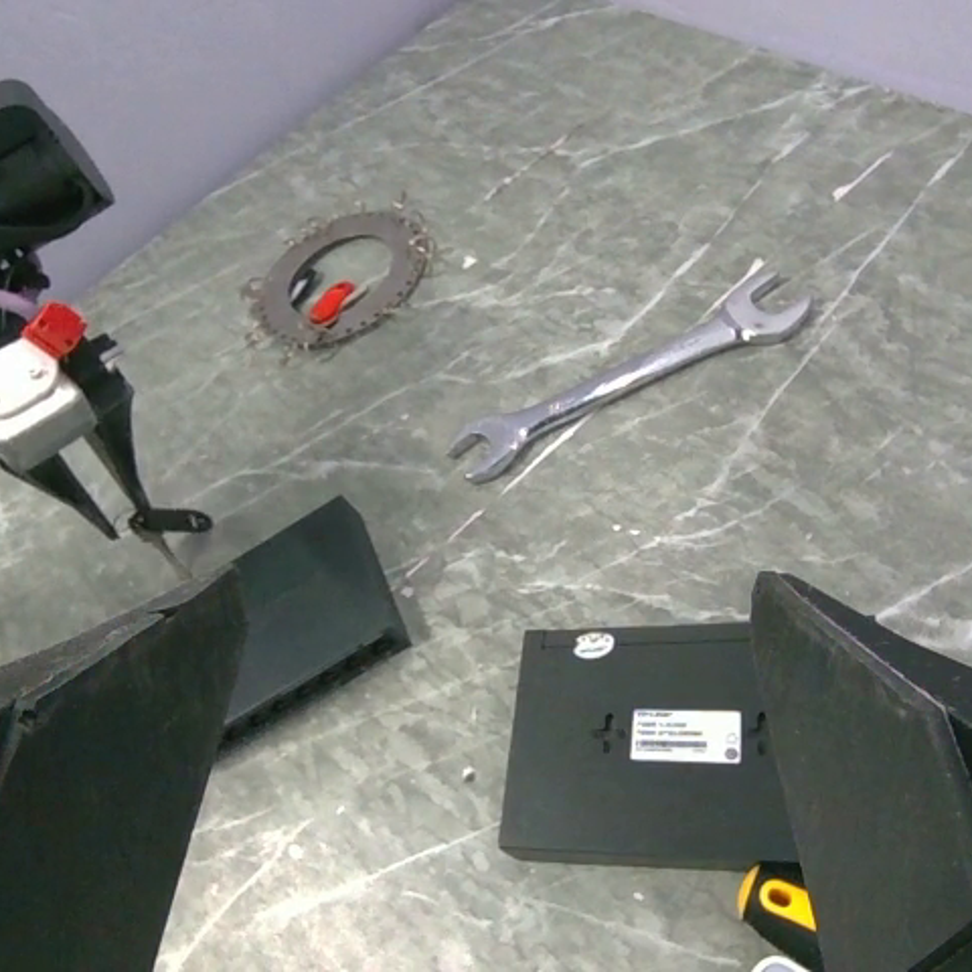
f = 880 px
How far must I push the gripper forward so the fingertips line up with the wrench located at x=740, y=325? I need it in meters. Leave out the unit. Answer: 0.310
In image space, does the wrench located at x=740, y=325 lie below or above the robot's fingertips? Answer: above
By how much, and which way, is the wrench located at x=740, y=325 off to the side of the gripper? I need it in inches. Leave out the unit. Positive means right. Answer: +4.8
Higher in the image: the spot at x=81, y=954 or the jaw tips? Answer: the jaw tips
